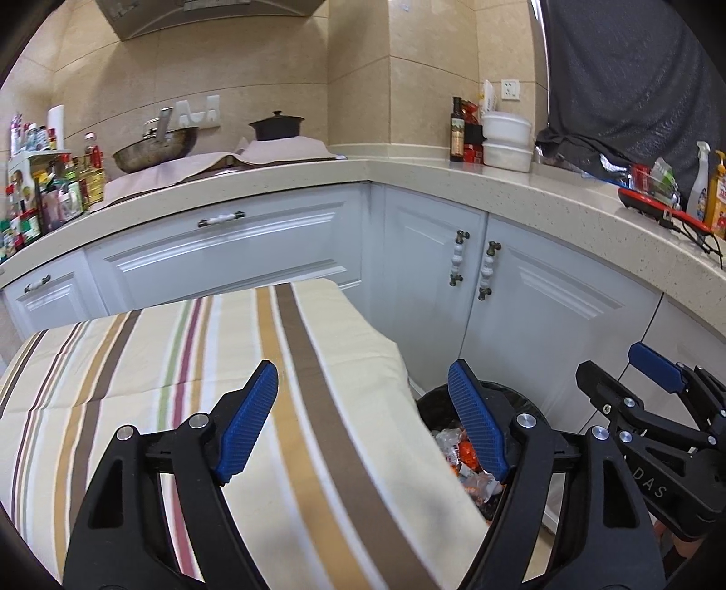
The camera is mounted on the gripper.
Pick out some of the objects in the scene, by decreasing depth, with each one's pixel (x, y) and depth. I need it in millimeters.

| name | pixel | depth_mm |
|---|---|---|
| black cooking pot | [279, 126] | 779 |
| dark glass bottle | [457, 121] | 770 |
| white plastic container | [513, 158] | 733 |
| white plastic container | [499, 127] | 704 |
| black trash bin | [436, 409] | 486 |

